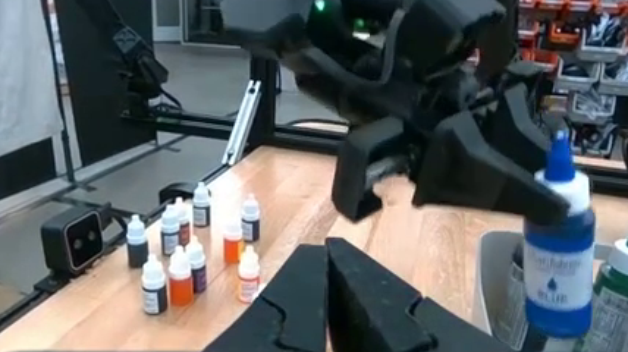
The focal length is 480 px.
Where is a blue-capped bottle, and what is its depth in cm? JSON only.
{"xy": [561, 244], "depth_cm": 25.2}
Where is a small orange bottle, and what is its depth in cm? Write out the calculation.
Location: (179, 266)
Endpoints: (181, 247), (181, 305)
Apparent size = 305 - 247 = 58 px
Real size ≈ 4.8 cm
Depth = focal length × real size / apparent size = 480 × 4.8 / 58 = 39.7 cm
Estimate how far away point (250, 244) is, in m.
0.489
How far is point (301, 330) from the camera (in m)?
0.064
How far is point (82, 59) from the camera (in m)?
2.661
